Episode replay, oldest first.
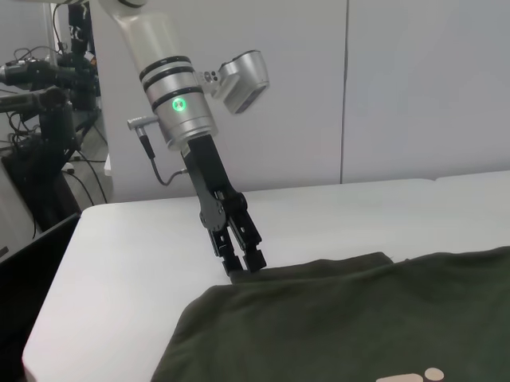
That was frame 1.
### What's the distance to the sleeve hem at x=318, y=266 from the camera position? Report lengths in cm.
It's about 55.2 cm away.

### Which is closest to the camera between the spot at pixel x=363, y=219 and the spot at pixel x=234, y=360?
I'd say the spot at pixel x=234, y=360.

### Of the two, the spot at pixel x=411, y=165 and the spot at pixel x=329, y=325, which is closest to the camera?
Closer: the spot at pixel x=329, y=325

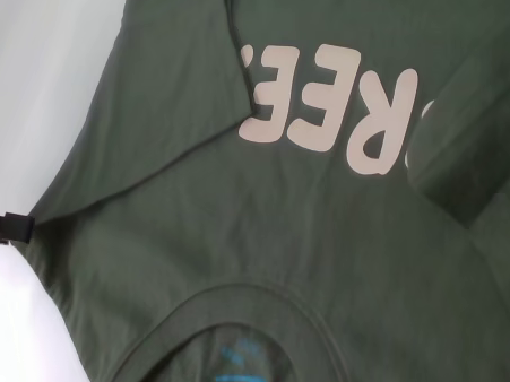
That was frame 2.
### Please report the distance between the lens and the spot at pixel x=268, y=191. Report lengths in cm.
36.1 cm.

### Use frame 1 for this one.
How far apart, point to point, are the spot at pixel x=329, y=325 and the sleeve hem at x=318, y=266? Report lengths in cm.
About 12.1 cm, straight-line.

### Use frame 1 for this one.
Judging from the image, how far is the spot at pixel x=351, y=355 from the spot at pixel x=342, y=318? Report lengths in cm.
Roughly 5.0 cm.

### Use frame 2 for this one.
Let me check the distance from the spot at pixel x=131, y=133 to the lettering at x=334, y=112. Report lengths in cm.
Somewhere around 18.1 cm.

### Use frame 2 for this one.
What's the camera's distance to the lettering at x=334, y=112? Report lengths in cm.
About 34.0 cm from the camera.

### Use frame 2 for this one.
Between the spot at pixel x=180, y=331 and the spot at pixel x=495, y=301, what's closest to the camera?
Going with the spot at pixel x=495, y=301.

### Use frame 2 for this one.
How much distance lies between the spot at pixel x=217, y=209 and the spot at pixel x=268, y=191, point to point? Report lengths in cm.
Around 4.0 cm.

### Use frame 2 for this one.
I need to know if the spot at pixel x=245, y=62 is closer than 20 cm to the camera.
No.

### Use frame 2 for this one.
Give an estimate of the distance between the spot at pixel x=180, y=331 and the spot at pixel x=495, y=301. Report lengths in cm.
approx 18.7 cm

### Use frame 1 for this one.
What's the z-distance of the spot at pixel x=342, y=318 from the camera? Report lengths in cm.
The depth is 44.5 cm.

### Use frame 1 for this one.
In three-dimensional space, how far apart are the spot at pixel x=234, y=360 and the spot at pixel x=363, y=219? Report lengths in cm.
Roughly 35.4 cm.

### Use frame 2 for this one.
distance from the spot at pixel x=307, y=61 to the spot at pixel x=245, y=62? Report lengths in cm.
About 5.3 cm.

